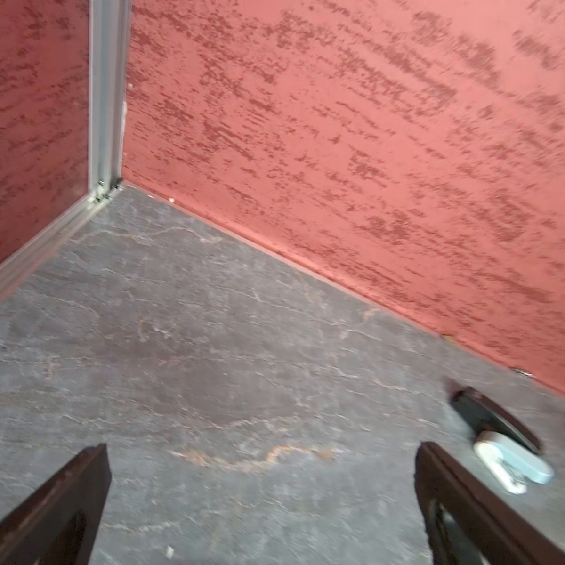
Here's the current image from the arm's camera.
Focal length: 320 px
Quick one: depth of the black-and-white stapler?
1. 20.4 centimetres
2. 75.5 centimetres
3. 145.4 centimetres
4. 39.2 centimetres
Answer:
4
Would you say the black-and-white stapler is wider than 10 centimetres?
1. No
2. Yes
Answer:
1
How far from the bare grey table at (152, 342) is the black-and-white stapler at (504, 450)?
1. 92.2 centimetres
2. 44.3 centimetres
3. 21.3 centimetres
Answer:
2
